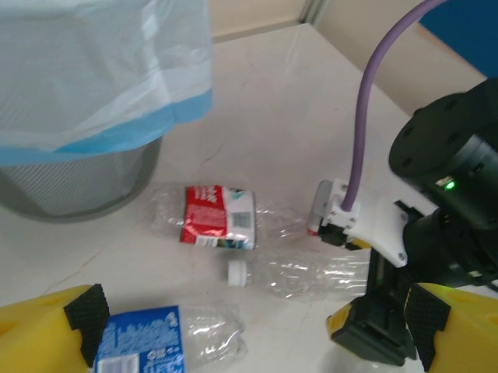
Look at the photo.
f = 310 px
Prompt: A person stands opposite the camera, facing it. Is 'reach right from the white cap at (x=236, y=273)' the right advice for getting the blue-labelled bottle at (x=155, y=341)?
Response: Yes.

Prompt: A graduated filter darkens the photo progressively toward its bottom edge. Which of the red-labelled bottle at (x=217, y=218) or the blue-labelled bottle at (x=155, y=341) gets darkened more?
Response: The blue-labelled bottle.

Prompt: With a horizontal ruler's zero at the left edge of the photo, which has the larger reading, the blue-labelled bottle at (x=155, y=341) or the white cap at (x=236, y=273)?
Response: The white cap.

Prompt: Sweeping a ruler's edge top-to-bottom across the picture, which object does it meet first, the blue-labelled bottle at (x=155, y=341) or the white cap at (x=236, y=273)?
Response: The white cap.

